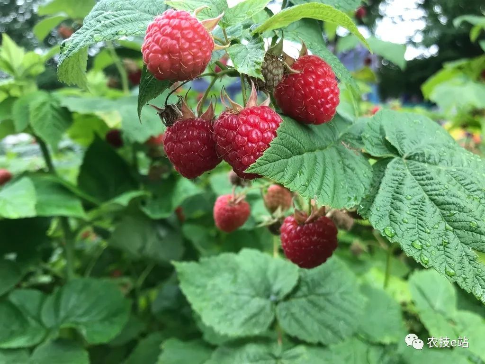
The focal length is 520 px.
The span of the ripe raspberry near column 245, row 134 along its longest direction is 2.5cm.
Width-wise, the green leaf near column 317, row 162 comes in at 3.3cm.
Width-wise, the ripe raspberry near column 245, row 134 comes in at 1.7cm.
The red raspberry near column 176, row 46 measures 1.9cm across.
